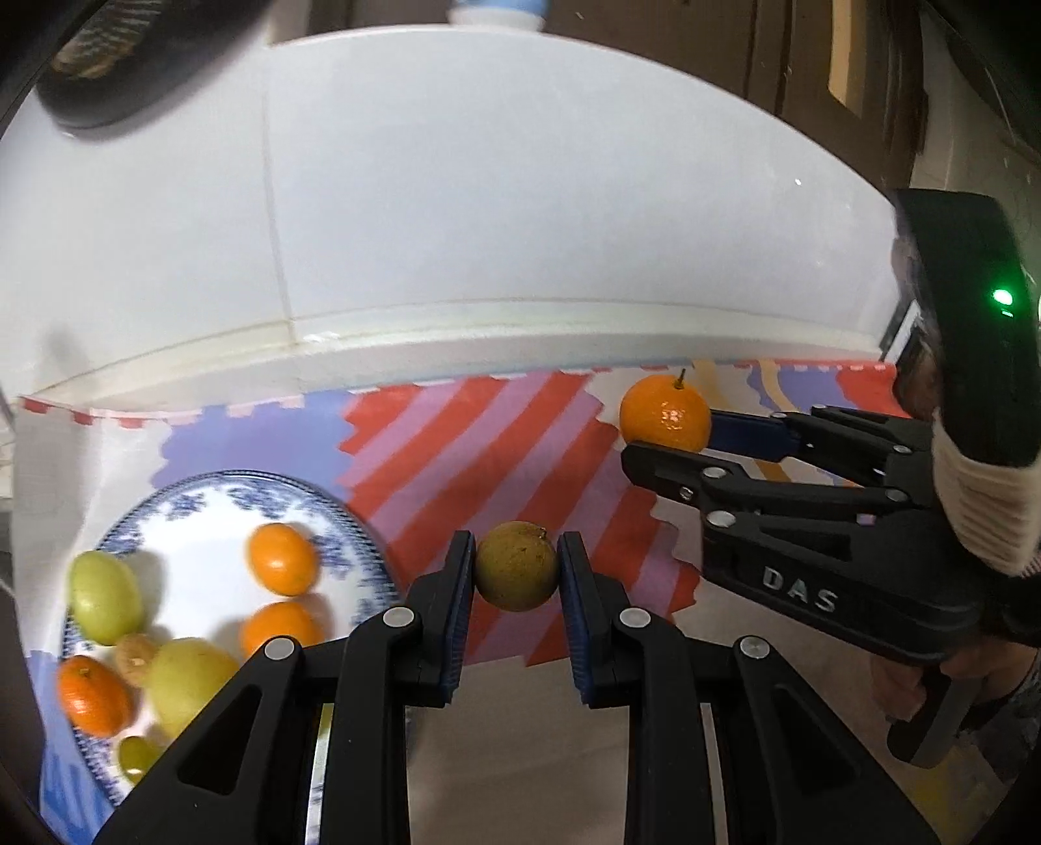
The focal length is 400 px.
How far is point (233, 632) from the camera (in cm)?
13.8
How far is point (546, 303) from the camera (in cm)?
27.1
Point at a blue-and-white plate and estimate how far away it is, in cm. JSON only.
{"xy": [215, 500], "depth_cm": 18.0}
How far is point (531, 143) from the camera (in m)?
0.187
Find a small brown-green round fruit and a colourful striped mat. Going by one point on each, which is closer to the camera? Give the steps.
Small brown-green round fruit: pixel (516, 565), depth ≈ 10.4 cm
Colourful striped mat: pixel (494, 428), depth ≈ 25.5 cm
Compare the depths: 10.4 < 25.5
Closer: small brown-green round fruit
